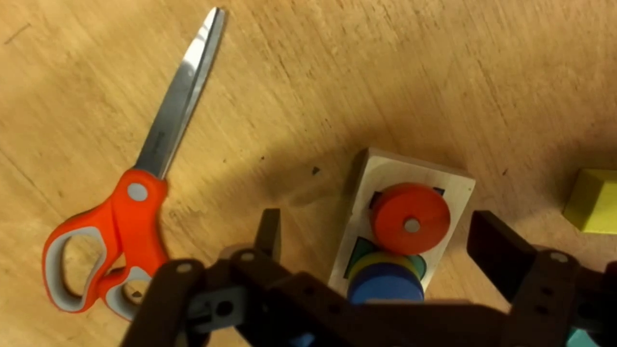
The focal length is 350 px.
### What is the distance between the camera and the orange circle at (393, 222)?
I'd estimate 6.6 inches.

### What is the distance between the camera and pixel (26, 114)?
I'd estimate 7.1 inches.

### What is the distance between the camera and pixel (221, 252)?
I'd estimate 8.2 inches.

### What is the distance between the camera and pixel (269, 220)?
I'd estimate 5.6 inches.

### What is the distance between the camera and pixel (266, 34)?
I'd estimate 6.2 inches.

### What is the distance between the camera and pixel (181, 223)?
I'd estimate 7.9 inches.

